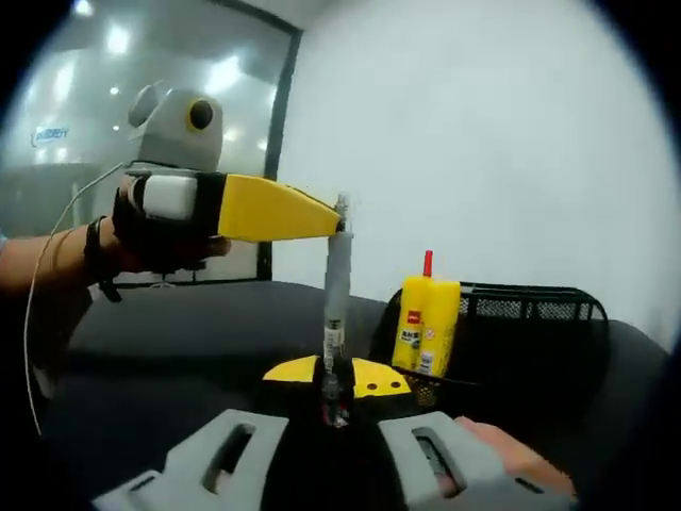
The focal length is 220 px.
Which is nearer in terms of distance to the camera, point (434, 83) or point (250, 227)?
point (250, 227)

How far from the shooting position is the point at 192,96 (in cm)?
10.4

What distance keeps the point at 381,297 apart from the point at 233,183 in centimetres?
55.6

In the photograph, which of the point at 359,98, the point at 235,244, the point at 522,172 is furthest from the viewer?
the point at 235,244

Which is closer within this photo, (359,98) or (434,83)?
(434,83)

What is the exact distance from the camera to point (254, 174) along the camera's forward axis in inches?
34.39

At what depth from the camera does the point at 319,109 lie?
2.466 feet

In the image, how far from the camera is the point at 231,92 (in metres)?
0.718

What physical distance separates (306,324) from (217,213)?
0.324 m

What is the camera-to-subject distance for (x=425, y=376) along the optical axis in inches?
5.75

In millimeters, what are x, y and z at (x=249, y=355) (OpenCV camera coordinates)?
(-109, 123, 242)

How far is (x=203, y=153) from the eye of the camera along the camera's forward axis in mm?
136

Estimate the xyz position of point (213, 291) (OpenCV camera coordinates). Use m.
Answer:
(-0.365, 0.107, 0.580)

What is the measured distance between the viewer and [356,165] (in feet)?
2.103

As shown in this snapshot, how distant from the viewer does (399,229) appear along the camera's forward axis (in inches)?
21.98

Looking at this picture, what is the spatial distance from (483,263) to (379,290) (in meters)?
0.283

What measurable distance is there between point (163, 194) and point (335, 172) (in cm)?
66.5

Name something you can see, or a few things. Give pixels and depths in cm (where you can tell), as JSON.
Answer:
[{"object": "dark counter", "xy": [192, 330], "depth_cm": 28.2}, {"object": "black mesh holder", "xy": [532, 319]}]
